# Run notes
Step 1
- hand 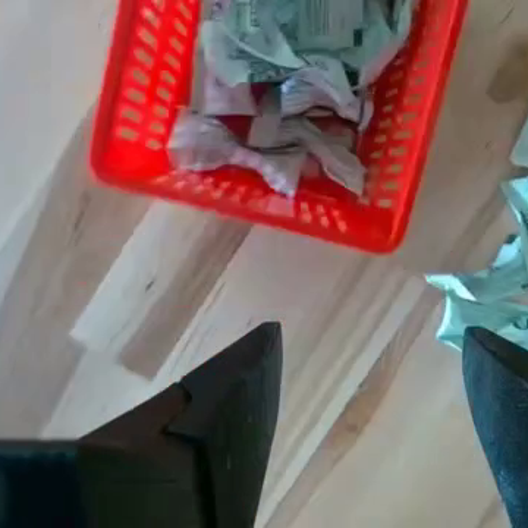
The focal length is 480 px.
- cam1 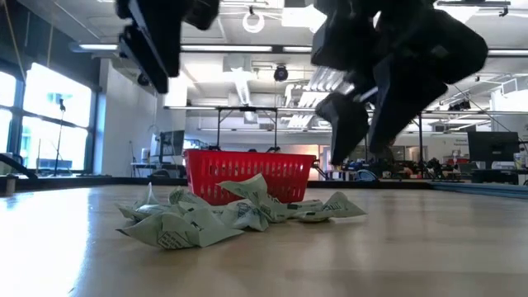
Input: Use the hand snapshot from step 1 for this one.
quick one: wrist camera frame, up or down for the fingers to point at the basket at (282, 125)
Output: Up.
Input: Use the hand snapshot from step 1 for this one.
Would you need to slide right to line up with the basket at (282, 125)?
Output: No.
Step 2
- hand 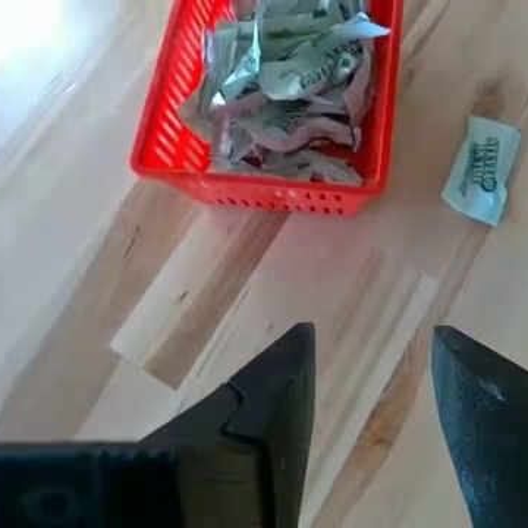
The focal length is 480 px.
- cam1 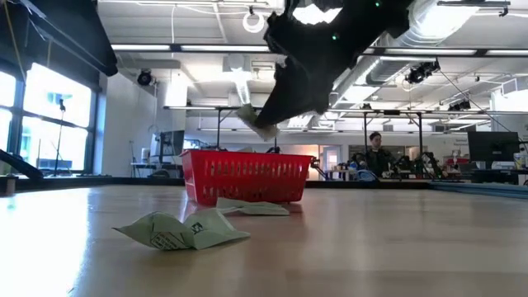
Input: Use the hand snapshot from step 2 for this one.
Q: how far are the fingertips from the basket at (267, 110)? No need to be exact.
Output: 7 inches.
